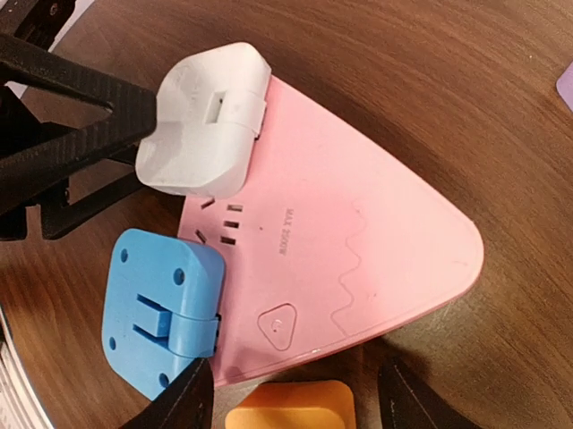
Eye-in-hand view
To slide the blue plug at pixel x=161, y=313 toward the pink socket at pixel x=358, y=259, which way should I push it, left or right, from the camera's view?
Right.
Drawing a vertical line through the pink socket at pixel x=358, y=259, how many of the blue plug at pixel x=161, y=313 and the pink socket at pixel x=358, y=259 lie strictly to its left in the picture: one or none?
One.
